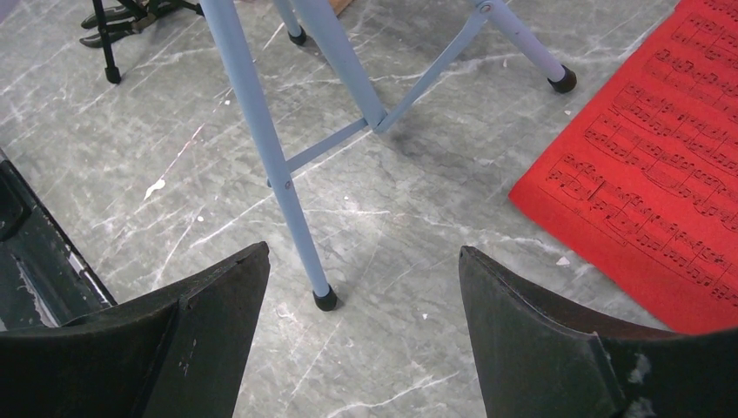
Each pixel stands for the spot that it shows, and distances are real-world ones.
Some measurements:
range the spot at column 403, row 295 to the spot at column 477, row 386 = 93 mm.
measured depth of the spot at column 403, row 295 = 337 mm.
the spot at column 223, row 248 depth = 401 mm.
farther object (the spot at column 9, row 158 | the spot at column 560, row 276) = The spot at column 9, row 158.
